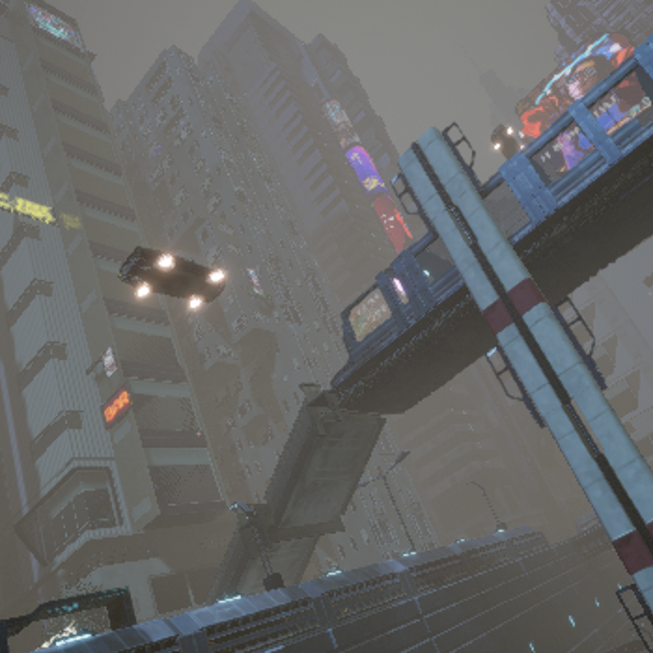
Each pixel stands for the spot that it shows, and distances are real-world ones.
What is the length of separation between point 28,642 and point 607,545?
41556 millimetres

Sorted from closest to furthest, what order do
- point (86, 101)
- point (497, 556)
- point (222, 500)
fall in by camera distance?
point (497, 556)
point (222, 500)
point (86, 101)

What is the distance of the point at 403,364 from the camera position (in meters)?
25.3

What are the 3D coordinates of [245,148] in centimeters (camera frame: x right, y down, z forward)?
(-953, -2228, 8034)

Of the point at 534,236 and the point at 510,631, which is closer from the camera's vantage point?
the point at 534,236

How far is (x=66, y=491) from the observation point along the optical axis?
44192mm

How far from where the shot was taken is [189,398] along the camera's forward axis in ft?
165

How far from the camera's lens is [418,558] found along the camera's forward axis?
30.0m

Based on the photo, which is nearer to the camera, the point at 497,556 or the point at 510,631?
the point at 510,631

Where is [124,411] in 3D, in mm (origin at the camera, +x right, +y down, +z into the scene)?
(-14096, 6306, 45252)

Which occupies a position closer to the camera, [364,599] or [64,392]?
[364,599]

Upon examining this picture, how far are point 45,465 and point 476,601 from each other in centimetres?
3193

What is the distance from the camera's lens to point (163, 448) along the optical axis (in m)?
45.1

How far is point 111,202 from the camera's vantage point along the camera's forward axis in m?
58.9

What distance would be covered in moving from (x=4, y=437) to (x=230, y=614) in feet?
119

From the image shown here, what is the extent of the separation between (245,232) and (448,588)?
1879 inches

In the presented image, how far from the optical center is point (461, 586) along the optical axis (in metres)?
29.6

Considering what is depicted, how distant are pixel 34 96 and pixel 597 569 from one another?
6696 centimetres

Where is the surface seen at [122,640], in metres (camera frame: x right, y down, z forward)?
(-5.94, 9.42, 18.23)

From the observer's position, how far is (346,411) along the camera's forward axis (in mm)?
29375

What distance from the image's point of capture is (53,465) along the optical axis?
44.7 metres

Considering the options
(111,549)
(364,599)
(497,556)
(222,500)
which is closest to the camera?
(364,599)

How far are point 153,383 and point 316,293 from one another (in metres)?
25.3
